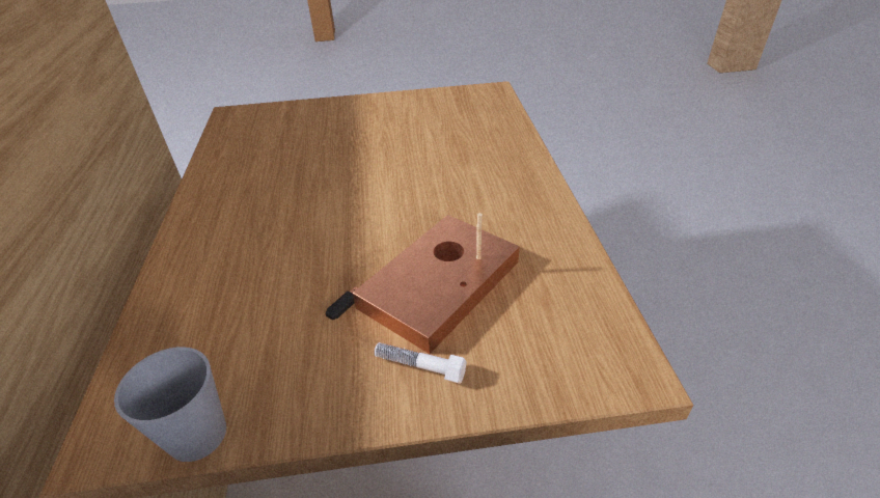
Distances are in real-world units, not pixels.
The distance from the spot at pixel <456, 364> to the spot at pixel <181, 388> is 26.5 cm.
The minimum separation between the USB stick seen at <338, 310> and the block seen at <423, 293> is 0.6 cm.
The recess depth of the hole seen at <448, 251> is 2.4 cm.
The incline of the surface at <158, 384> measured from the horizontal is 82°.
